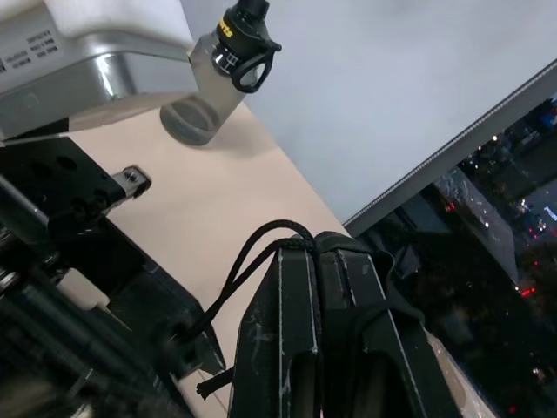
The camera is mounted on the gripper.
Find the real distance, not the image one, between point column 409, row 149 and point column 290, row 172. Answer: 303 mm
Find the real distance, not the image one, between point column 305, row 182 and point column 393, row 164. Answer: 248 mm
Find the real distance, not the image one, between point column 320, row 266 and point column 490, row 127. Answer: 804 mm
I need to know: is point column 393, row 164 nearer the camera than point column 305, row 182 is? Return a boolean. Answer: False
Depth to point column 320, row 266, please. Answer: 77 mm
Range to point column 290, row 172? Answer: 637 mm
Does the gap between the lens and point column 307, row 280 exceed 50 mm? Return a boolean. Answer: True
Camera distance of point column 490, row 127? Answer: 719 mm
